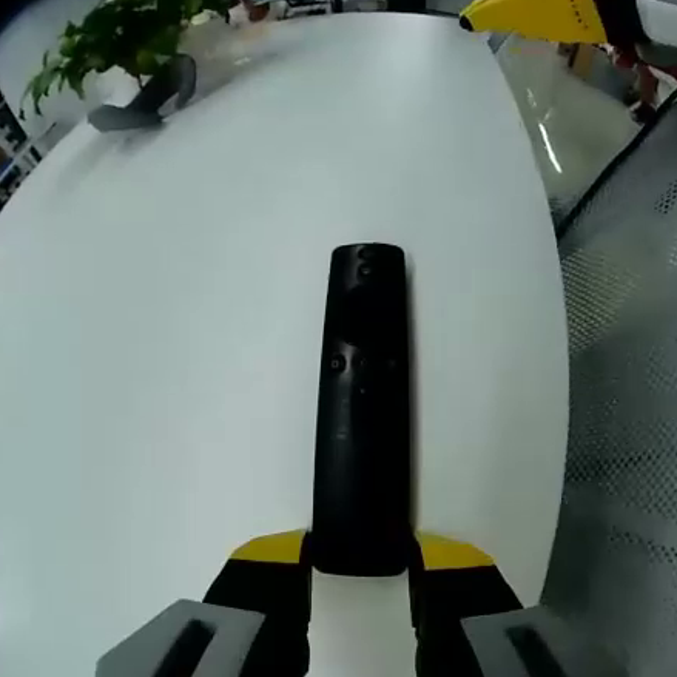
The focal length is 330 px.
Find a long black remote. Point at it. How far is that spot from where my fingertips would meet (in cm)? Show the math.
Where the fingertips would meet: at (359, 497), depth ≈ 12.4 cm
Long black remote: at (360, 525), depth ≈ 10.7 cm
Ahead = object depth − fingertip depth = 10.7 − 12.4 = -1.7 cm
Right of the fingertips ≈ 0.0 cm
Down from the fingertips ≈ 0.4 cm
Straight-line distance = √(ahead² + right² + down²) = √((-1.7)² + 0.0² + 0.4²) = 1.7 cm
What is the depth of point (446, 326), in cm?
15.3
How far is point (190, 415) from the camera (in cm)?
14.1
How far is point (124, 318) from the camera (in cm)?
16.3
